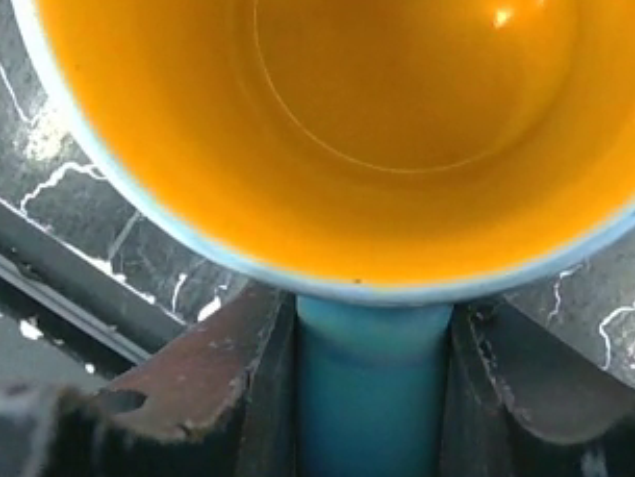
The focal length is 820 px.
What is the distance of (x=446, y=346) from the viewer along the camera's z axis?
0.355 ft

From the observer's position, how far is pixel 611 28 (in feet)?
0.389

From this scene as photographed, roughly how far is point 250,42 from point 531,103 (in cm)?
5.2

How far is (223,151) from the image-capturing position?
11.6 cm

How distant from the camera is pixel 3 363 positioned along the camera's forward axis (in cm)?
25.3

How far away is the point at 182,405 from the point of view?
0.256ft

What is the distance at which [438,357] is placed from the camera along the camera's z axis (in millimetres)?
110

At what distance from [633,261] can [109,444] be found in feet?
0.628

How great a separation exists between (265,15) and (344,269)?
7.2cm

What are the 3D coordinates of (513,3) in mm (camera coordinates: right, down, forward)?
(35, -42, 139)

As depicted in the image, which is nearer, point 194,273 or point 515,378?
point 515,378

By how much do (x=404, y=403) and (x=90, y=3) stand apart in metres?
0.065

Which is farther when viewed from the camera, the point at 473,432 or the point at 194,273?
the point at 194,273

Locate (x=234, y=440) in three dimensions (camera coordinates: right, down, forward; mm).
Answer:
(-7, 17, 73)

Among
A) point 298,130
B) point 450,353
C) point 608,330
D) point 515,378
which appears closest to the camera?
point 515,378

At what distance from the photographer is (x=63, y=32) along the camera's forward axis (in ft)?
0.294

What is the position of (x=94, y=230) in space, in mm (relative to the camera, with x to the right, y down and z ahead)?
(-62, -3, 235)

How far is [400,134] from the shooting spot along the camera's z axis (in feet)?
0.488

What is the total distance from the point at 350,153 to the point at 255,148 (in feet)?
0.097

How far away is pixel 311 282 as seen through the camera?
3.47 inches

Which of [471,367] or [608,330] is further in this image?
[608,330]

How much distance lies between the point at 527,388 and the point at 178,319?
17.2cm

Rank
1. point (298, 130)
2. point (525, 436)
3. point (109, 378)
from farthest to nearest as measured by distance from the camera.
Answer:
point (109, 378) → point (298, 130) → point (525, 436)
